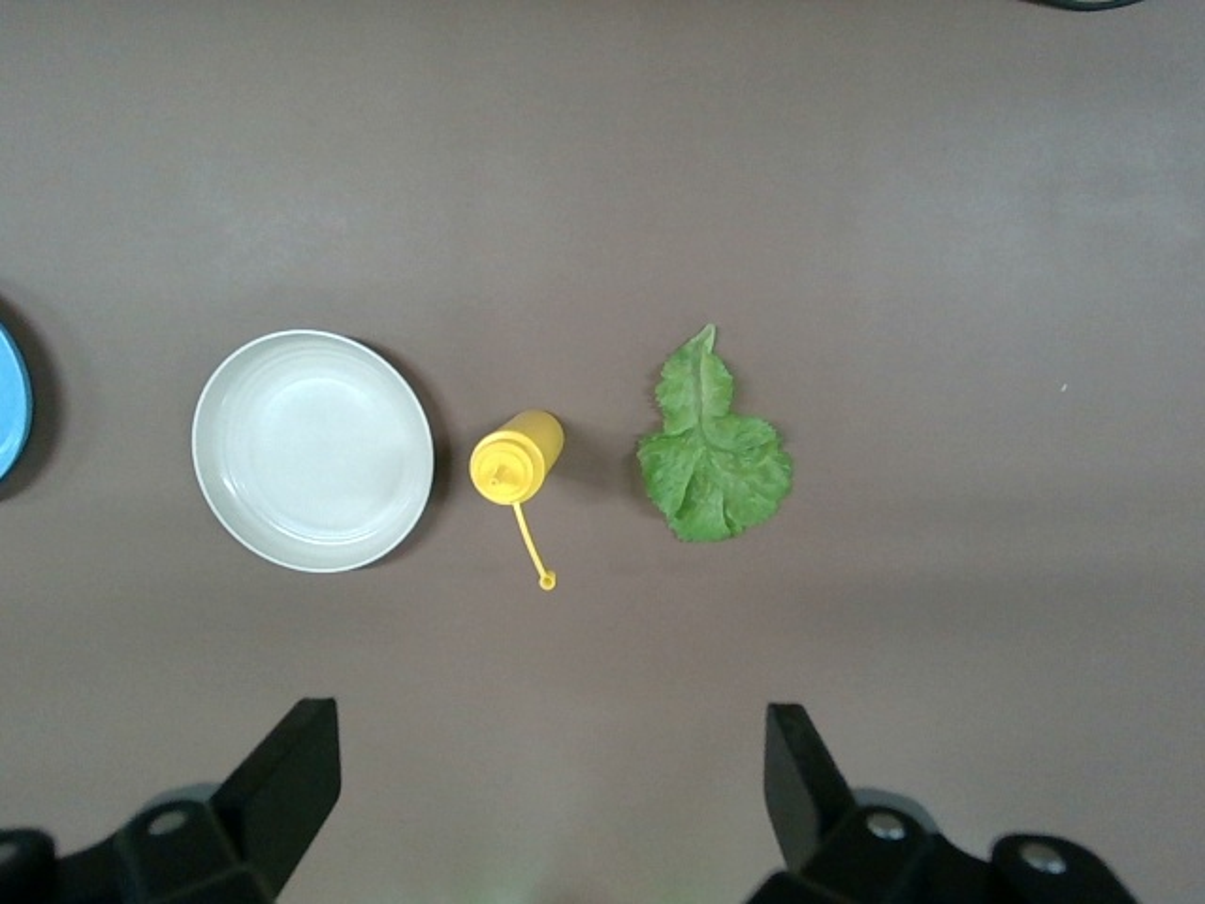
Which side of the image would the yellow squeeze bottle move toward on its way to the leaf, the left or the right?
right
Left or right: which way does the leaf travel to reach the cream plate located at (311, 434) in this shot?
left
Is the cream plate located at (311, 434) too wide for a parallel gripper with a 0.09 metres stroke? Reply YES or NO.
YES
